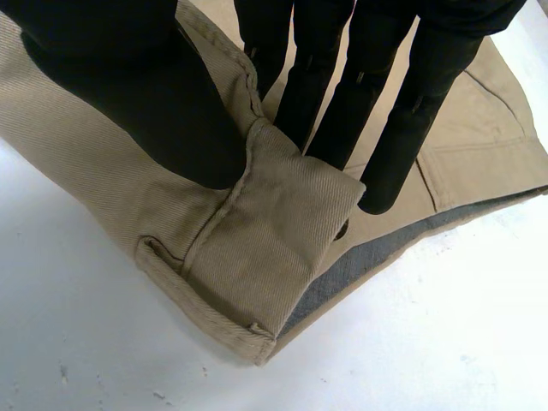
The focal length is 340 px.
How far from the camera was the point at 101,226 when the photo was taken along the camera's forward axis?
131 millimetres

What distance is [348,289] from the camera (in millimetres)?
164

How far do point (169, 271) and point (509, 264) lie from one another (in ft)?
0.788

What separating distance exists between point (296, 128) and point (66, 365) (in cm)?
12.2

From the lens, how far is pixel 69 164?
0.438 ft

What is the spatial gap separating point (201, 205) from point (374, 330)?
105mm

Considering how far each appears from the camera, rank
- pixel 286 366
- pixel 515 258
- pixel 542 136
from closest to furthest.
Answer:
pixel 286 366 < pixel 515 258 < pixel 542 136

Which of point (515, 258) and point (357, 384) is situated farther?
point (515, 258)

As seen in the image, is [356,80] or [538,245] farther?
[538,245]

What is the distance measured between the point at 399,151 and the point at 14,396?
15.2cm

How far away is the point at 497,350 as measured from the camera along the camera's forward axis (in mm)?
201

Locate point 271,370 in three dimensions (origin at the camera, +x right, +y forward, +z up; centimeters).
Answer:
(0.0, 13.9, -6.9)

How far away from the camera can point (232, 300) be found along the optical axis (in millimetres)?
122

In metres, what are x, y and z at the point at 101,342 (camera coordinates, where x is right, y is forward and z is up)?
(-0.061, 0.121, -0.051)

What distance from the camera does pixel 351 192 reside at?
11.1 cm

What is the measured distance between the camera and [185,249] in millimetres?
123

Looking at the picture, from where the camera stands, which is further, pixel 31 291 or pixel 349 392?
pixel 349 392

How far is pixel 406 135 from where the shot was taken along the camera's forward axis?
0.119 m

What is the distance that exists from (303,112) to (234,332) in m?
0.088

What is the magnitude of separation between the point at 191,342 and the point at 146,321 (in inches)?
0.76

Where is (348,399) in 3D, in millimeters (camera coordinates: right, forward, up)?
(33, 144, -84)

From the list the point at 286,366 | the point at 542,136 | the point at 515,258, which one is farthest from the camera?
the point at 542,136

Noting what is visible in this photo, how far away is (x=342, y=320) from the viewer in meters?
0.157
